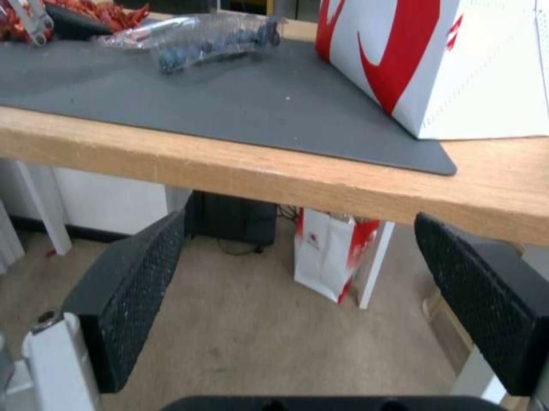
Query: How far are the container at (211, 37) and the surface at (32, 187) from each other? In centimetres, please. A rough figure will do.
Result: 110 cm
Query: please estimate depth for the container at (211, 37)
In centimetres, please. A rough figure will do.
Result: 36 cm
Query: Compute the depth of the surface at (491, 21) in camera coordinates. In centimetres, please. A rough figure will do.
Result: 25 cm
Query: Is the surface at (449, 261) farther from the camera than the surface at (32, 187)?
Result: No
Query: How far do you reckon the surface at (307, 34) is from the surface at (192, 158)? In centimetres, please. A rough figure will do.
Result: 49 cm
